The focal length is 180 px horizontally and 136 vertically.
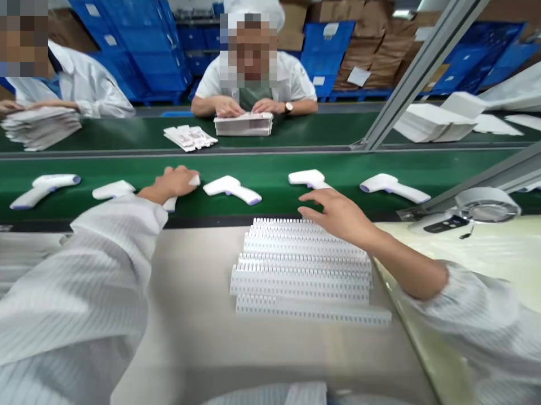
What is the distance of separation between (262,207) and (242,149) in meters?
0.321

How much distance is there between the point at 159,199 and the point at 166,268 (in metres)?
0.170

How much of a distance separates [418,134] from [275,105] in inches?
20.72

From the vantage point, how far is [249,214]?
0.416 meters

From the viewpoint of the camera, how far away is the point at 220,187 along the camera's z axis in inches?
17.52

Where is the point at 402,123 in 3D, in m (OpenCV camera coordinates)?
(0.479, -0.384, 0.648)

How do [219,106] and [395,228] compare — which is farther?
[219,106]

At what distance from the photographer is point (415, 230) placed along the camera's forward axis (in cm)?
37.4

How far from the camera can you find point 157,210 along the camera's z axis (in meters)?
0.280

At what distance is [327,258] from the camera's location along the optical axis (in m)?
0.333

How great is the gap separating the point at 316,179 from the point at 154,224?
38.6 centimetres

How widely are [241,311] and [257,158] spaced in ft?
1.764

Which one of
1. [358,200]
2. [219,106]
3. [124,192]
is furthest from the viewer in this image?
[219,106]

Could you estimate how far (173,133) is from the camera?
61.7 cm

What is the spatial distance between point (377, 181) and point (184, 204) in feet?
1.678

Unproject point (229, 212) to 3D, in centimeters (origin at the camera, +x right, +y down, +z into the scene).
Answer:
(-10.3, 3.1, 42.9)

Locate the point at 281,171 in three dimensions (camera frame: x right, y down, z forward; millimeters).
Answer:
(35, -143, 600)

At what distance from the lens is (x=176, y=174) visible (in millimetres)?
403

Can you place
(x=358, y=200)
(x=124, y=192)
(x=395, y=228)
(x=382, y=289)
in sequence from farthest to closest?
(x=358, y=200) → (x=124, y=192) → (x=395, y=228) → (x=382, y=289)

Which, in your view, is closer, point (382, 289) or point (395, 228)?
point (382, 289)

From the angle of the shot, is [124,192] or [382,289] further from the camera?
[124,192]

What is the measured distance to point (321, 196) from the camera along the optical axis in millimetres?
296

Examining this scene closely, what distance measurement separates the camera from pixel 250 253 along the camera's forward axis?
0.334 m
